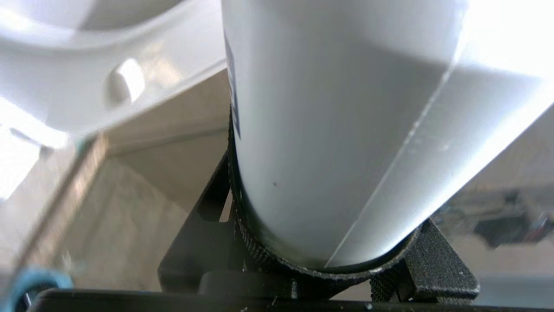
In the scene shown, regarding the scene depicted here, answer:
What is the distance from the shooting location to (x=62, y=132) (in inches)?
11.84

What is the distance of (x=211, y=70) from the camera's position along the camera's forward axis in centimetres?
27.0
